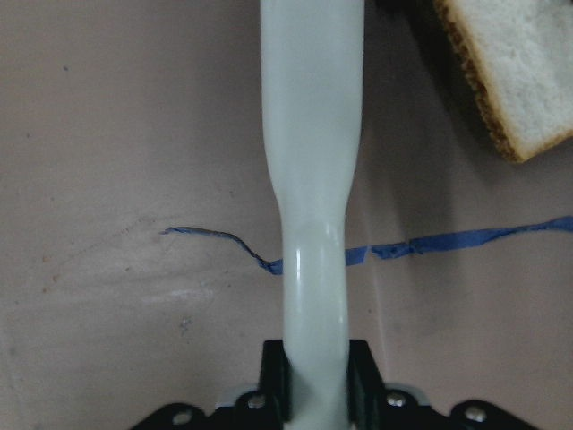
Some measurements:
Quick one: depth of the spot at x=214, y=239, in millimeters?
254 mm
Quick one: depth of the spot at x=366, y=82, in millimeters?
229 mm
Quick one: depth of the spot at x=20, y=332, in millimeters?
283 mm
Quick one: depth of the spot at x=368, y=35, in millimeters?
225 mm
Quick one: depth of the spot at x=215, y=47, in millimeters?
235 mm
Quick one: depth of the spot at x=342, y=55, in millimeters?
141 mm
